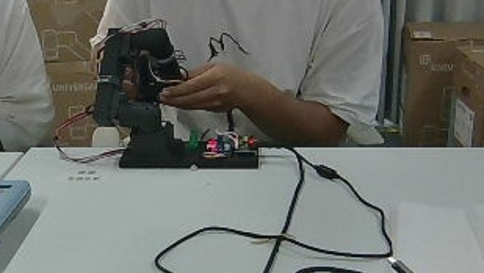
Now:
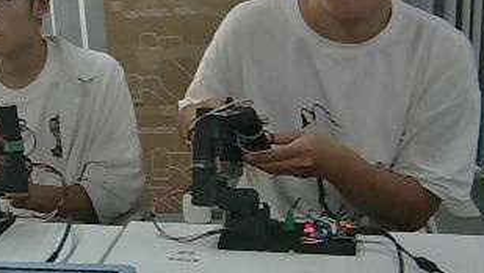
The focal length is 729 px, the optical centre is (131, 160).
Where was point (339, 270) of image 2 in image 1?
[240, 181]
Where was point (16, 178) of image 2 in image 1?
out of view
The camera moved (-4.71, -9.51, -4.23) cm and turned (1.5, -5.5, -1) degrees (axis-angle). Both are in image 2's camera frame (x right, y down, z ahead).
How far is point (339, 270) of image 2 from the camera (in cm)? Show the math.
Match in image 1: (240, 181)
Lens distortion: small
Without the rotation = (240, 181) rotated by (-1.5, 5.5, 1) degrees = (312, 203)
Shift in y = 203 - 270 = -67 px
Pixels from centre = 203 - 160 = 43 px
Depth = (focal length * move down - pixels from centre * move ahead) / shift = (729 * (-9.51) - 43 * (-4.23)) / (-67) = (-6932.79 - (-181.89)) / (-67) = -6750.9 / (-67) = 100.8 cm
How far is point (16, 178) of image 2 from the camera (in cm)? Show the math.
Match in image 1: out of view, so can't triangulate
Estimated depth ≈ 120.1 cm
